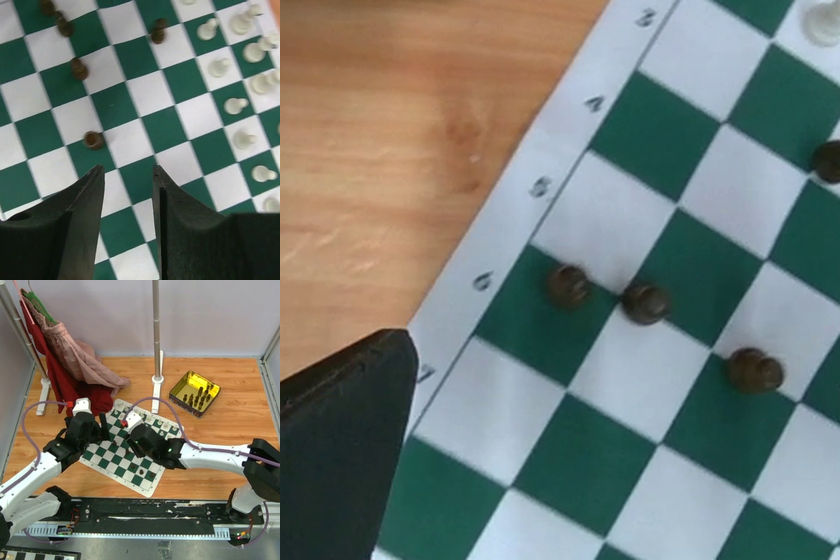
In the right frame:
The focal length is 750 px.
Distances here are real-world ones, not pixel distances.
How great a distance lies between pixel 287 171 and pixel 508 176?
0.072 metres

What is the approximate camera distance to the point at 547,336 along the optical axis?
25.7 cm

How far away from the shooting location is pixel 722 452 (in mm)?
259

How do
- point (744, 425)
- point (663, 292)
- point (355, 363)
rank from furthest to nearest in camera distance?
1. point (744, 425)
2. point (663, 292)
3. point (355, 363)

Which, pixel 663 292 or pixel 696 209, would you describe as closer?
pixel 663 292

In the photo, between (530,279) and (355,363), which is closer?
(355,363)

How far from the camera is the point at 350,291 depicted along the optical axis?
255mm

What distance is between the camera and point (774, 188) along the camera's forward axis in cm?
26.6

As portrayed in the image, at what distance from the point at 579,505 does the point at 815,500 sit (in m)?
0.083

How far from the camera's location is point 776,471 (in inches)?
10.23

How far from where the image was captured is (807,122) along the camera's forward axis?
0.880ft

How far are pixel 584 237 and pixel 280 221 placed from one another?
3.95 inches

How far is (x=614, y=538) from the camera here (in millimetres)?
255

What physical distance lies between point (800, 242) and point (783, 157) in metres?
0.032

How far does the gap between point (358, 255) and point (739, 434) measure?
14.4 centimetres

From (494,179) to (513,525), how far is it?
0.382 feet

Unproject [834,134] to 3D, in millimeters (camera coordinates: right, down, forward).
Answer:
(102, -54, 269)

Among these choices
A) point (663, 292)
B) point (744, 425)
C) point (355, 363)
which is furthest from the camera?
point (744, 425)

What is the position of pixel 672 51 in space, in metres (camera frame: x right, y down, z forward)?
(0.041, -0.082, 0.266)

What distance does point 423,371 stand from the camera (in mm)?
254

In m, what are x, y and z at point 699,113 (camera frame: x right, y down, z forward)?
(0.051, -0.060, 0.266)

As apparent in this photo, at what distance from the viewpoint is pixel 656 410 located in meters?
0.258

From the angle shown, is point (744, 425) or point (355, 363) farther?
point (744, 425)
